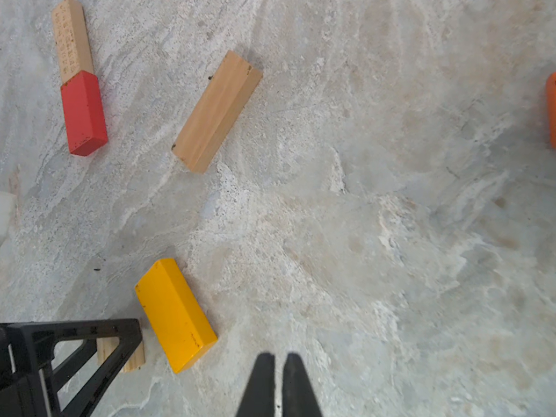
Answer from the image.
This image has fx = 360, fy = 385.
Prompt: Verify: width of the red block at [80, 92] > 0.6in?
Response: Yes

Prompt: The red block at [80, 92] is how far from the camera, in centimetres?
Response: It's roughly 29.8cm from the lens.

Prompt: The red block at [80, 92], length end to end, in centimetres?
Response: My estimate is 6.4cm.

